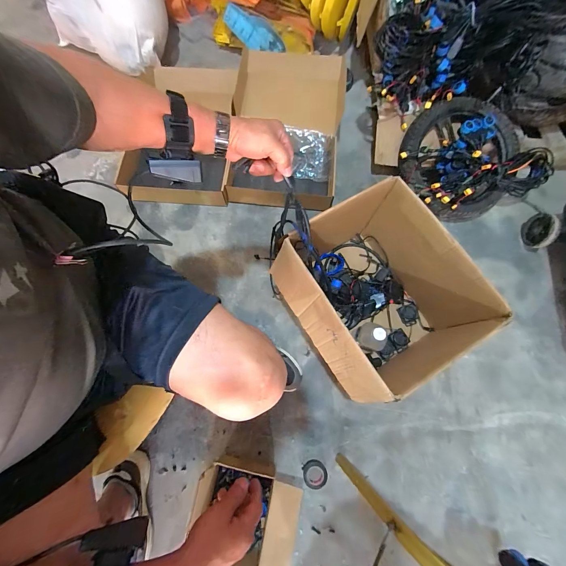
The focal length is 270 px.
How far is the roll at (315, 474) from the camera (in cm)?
71.6
